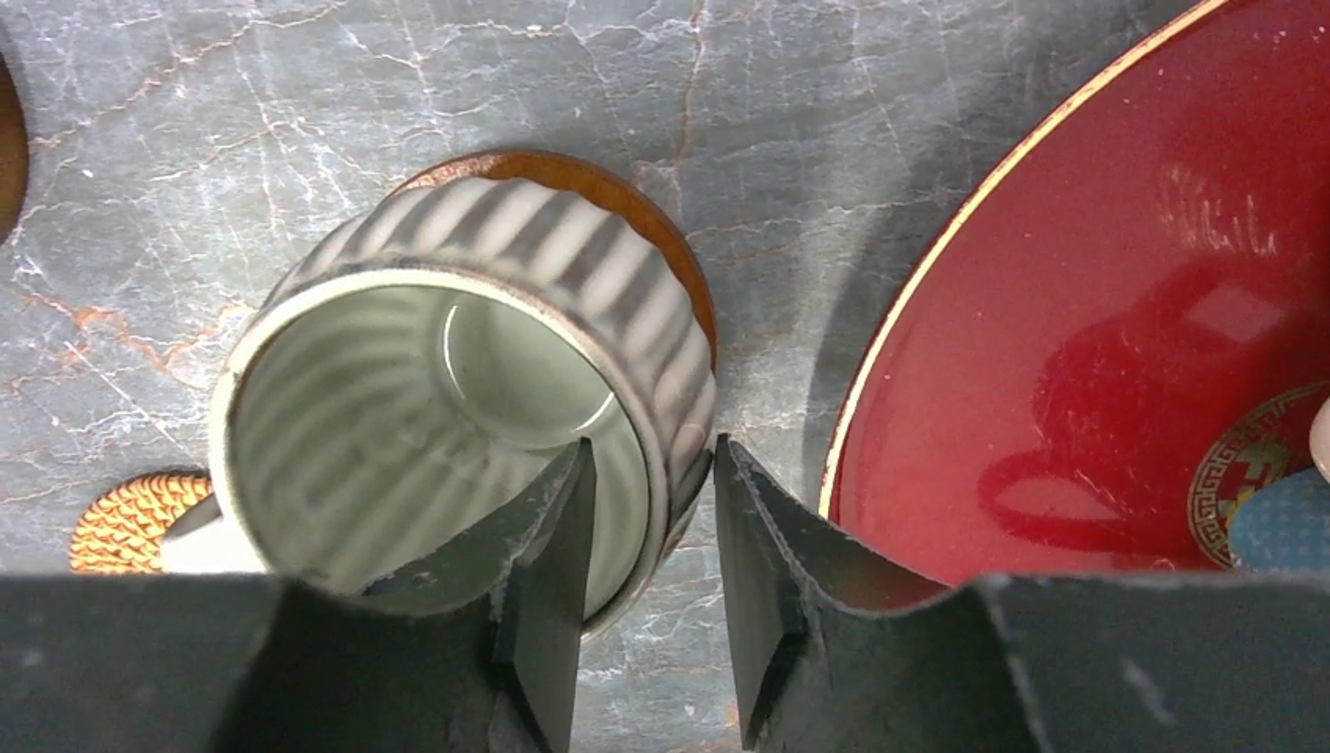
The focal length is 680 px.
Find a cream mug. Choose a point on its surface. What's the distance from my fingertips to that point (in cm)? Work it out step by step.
Where the fingertips would meet: at (654, 455), depth: about 15.0 cm
Cream mug: at (477, 333), depth: about 18.4 cm
Forward = object depth - fingertip depth = 18.4 - 15.0 = 3.4 cm
Right of the fingertips: about -4.8 cm
Down from the fingertips: about -2.9 cm
Total distance = sqrt(forward^2 + right^2 + down^2) = sqrt(3.4^2 + (-4.8)^2 + (-2.9)^2) = 6.6 cm
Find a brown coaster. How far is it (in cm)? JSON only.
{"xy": [123, 526], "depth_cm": 23.2}
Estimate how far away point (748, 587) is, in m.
0.090
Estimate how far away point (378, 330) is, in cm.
16.3
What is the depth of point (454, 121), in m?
0.180
